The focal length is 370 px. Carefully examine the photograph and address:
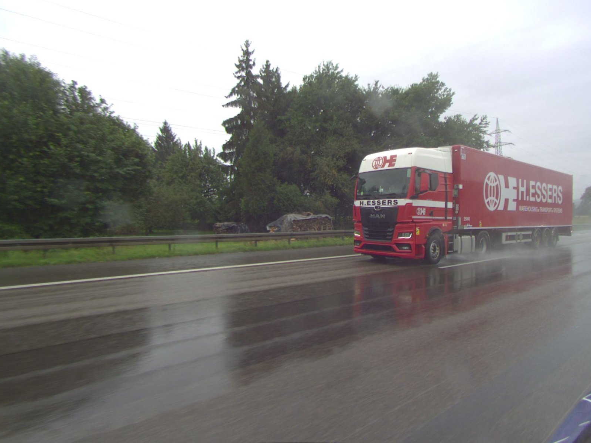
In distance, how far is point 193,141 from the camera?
173 ft

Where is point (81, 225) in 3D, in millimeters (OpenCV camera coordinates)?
(-9390, 170, 16209)

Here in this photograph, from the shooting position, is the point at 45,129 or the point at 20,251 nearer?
the point at 20,251

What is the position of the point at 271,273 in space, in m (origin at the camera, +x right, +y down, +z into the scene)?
(-0.63, 1.31, 9.61)

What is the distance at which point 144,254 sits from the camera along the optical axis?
1313cm

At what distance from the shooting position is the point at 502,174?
48.5ft

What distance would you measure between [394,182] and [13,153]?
1534cm

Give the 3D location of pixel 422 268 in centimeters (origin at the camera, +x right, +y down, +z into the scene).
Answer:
(384, 137, 1104)

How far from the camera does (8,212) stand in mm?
14858

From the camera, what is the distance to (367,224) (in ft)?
41.9

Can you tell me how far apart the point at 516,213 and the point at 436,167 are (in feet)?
20.7

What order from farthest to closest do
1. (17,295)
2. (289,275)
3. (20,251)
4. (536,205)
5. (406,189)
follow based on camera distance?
1. (536,205)
2. (20,251)
3. (406,189)
4. (289,275)
5. (17,295)

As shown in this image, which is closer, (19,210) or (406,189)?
(406,189)

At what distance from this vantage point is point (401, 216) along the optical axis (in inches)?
463

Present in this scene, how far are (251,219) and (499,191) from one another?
26500 millimetres

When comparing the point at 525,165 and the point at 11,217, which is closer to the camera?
the point at 11,217

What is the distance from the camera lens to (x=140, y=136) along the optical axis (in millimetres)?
19464

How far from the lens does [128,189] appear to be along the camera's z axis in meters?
20.1

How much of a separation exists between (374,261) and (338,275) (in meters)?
3.29

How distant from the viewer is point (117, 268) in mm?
10325

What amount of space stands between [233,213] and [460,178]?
28.1 m

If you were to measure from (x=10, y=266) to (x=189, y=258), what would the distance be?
4.96 m

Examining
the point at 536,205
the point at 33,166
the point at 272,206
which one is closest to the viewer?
the point at 33,166
